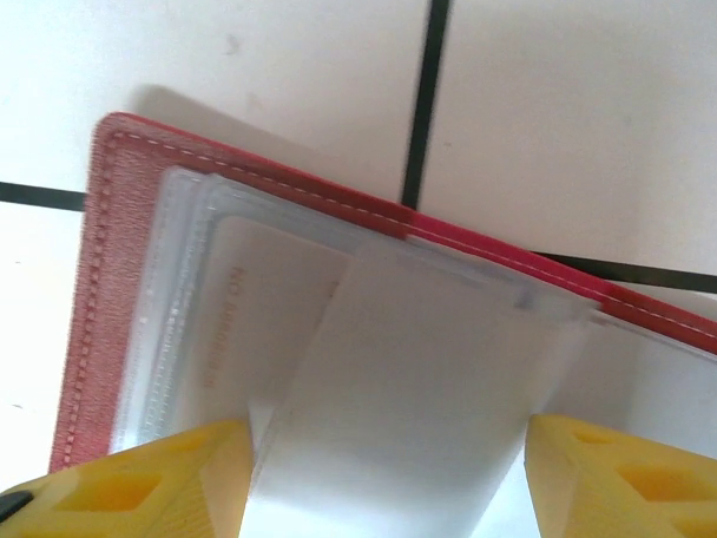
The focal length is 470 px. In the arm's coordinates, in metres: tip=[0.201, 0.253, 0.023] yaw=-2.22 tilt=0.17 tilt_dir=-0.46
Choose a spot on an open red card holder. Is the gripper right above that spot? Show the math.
Open red card holder: at (98, 280)
Spot straight below the gripper: (387, 429)
Error right in the picture ≈ -0.059 m
Error up in the picture ≈ 0.032 m
Picture right, in the arm's axes = (cos(yaw), sin(yaw)) = (cos(-2.22), sin(-2.22)) = (-0.605, -0.797)
Picture up, in the arm's axes = (-sin(yaw), cos(yaw)) = (0.797, -0.605)
Move = error right × picture right + error up × picture up = -0.059 × (-0.605, -0.797) + 0.032 × (0.797, -0.605) = (0.061, 0.028) m
Goal = tip + move = (0.201, 0.253) + (0.061, 0.028) = (0.262, 0.281) m
Distance to move = √(0.061² + 0.028²) = 0.067 m
Lined up (within 0.02 m)? 0.067 ≥ 0.02, so no
